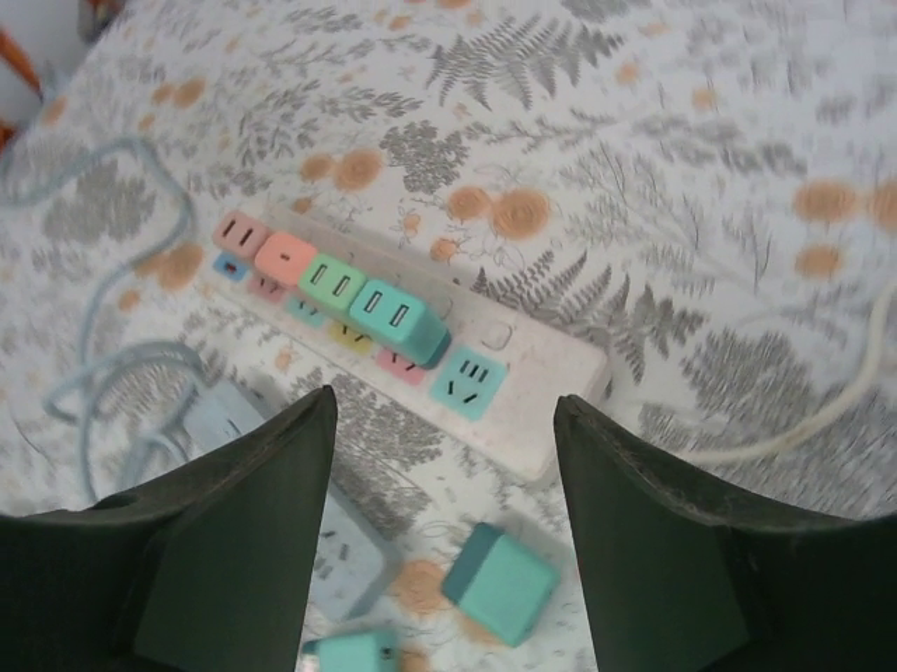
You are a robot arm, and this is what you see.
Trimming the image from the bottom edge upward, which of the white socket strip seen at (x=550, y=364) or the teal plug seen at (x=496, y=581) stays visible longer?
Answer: The white socket strip.
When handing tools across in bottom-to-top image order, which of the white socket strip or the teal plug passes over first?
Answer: The teal plug.
